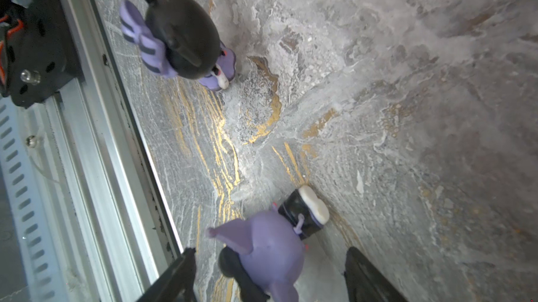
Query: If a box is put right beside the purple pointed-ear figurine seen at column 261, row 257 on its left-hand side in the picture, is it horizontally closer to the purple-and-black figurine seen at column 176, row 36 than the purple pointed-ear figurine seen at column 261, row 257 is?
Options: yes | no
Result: yes
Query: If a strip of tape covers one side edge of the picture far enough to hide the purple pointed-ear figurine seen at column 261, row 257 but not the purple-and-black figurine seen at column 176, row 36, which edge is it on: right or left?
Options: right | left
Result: right
